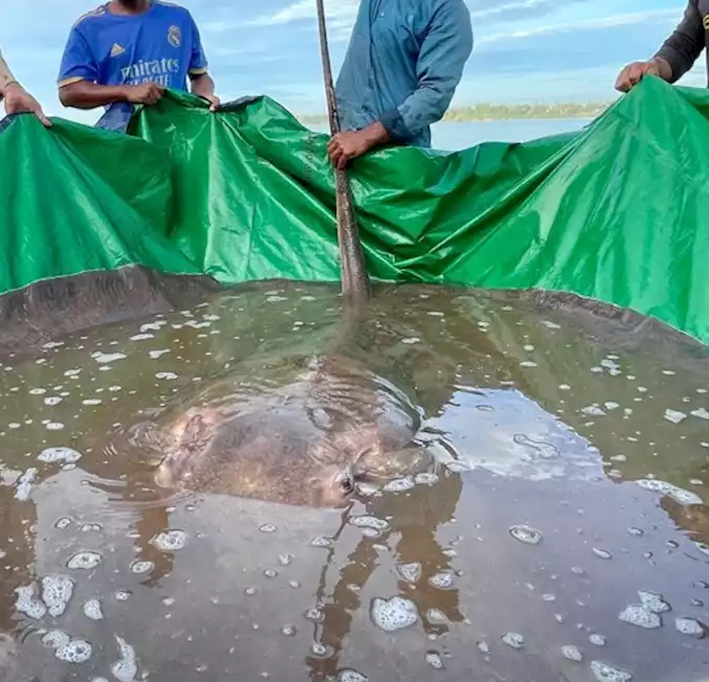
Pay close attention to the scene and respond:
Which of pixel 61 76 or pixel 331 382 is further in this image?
pixel 61 76

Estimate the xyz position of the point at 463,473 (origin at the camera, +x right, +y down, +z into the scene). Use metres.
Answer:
(0.22, 0.28, 1.82)

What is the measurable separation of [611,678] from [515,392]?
3.88 feet

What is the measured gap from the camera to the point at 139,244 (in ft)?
12.2

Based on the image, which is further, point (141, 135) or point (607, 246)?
point (141, 135)

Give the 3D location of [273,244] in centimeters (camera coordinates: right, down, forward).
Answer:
(-41, -49, 407)

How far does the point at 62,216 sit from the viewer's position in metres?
3.50

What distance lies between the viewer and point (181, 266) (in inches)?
152

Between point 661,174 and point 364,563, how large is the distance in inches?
103

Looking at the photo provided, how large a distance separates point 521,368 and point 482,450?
774mm

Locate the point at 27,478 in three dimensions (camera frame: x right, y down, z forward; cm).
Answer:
(-72, 31, 176)

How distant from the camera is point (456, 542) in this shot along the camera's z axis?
5.09 ft

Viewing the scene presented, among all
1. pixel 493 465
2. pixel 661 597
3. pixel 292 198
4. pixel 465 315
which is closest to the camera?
pixel 661 597

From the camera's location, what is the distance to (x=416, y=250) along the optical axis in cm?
401

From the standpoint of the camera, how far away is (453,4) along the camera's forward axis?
167 inches

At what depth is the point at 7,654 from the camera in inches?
48.2

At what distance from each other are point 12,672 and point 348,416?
0.91 meters

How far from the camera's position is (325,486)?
166 cm

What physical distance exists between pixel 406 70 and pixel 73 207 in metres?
1.97

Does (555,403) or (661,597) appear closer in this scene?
(661,597)

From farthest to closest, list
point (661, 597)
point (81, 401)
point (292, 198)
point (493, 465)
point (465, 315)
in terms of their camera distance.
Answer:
1. point (292, 198)
2. point (465, 315)
3. point (81, 401)
4. point (493, 465)
5. point (661, 597)

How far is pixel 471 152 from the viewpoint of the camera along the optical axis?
399 centimetres

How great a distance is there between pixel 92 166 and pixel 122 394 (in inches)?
75.3
